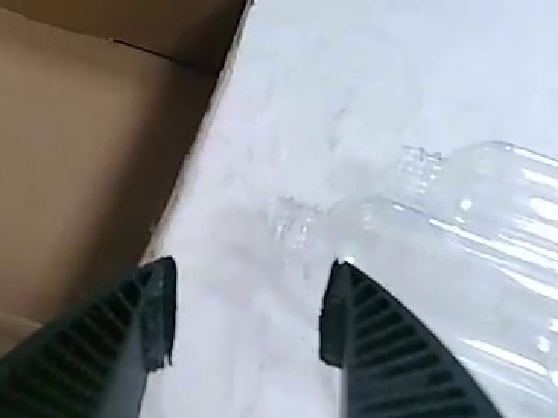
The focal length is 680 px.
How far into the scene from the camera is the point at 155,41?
28.5cm

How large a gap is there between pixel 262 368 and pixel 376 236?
0.231ft

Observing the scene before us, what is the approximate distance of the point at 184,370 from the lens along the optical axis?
0.215 metres

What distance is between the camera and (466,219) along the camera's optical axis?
10.83 inches

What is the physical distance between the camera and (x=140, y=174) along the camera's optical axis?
25.6 cm

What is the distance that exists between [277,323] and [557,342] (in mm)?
99

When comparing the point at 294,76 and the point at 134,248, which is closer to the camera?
the point at 134,248

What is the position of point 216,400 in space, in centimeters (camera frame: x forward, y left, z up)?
(21.2, 1.9, -5.8)

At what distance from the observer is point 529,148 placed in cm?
30.7

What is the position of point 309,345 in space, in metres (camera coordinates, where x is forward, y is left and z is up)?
(0.229, -0.010, -0.045)

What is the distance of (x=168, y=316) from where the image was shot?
0.129m

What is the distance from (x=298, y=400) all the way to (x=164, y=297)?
0.103 meters

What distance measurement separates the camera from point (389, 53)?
12.87 inches

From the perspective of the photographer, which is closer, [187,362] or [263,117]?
[187,362]

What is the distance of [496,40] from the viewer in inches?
13.75

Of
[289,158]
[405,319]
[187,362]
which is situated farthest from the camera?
[289,158]

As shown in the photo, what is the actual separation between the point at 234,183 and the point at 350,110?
68 mm

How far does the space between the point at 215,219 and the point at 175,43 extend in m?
0.084

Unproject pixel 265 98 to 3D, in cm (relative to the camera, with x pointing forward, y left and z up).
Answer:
(29.2, 0.6, 4.8)

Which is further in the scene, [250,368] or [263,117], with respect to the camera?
[263,117]

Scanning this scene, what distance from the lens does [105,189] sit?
0.816ft

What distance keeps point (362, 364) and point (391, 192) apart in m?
0.174

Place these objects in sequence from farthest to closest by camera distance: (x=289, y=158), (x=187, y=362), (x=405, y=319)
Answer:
1. (x=289, y=158)
2. (x=187, y=362)
3. (x=405, y=319)
